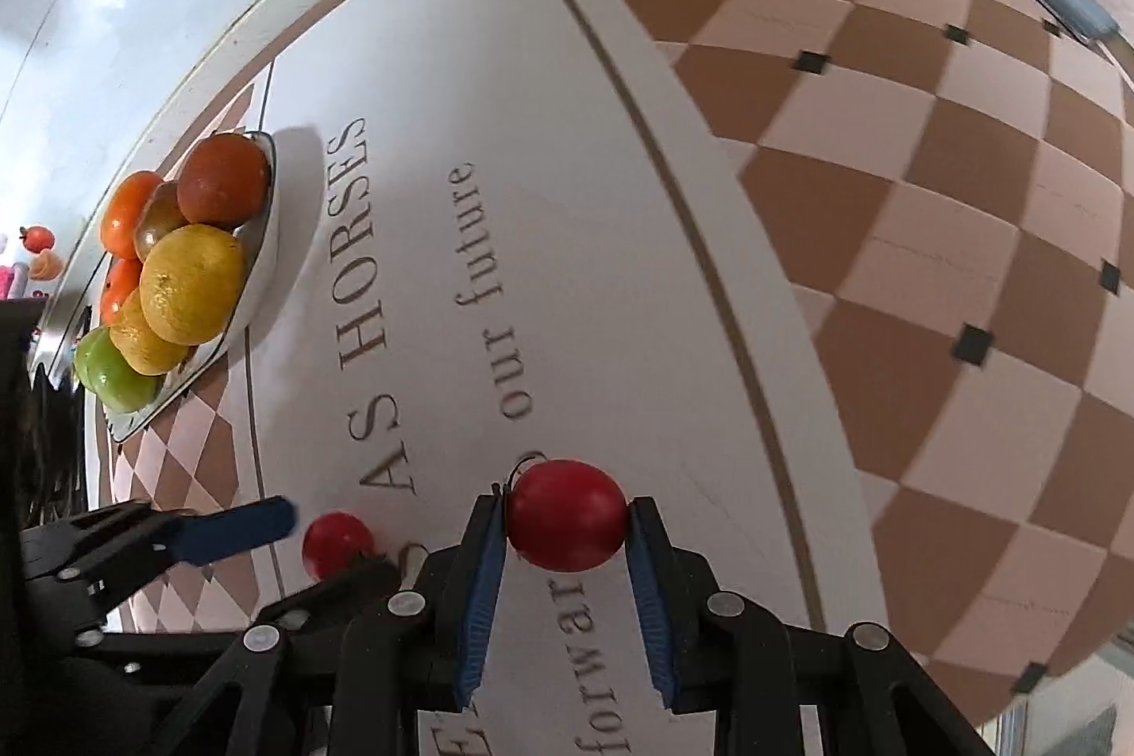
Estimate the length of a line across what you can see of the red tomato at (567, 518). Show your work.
True size ≈ 2.8 cm
Opposite edges: (567, 459), (567, 572)
Size in the image = 572 - 459 = 113 px
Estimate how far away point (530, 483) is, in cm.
11.5
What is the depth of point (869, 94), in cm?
13.2
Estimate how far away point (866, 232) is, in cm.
13.0
